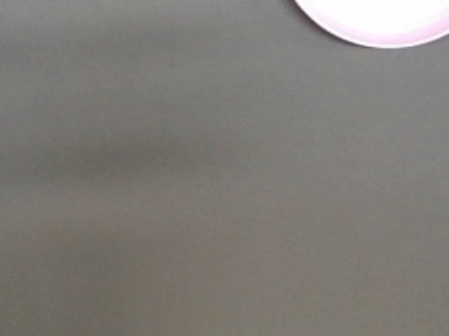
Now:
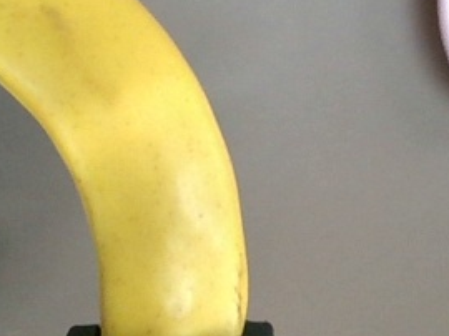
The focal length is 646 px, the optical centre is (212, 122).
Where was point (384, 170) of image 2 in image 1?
[221, 31]
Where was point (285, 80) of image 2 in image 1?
out of view
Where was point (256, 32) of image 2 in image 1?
out of view
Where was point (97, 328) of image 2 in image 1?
on the gripper
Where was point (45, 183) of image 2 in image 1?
out of view
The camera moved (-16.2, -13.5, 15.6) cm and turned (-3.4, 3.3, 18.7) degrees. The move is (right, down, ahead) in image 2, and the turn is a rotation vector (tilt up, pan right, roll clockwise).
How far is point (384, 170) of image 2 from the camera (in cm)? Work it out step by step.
In image 1: (221, 31)
Lens distortion: small
Corrected for the turn = (221, 31) rotated by (3.4, -3.3, -18.7) degrees = (148, 0)
Parallax in x = 148 - 384 = -236 px
Pixels from centre = 148 - 212 = -64 px
Depth = (focal length * move right - pixels from centre * move ahead) / parallax = (646 * (-16.2) - (-64) * 15.6) / (-236) = (-10465.2 - (-998.4)) / (-236) = -9466.8 / (-236) = 40.1 cm
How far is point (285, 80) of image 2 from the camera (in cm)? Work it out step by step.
In image 1: out of view, so can't triangulate
Estimated depth ~ 37.4 cm
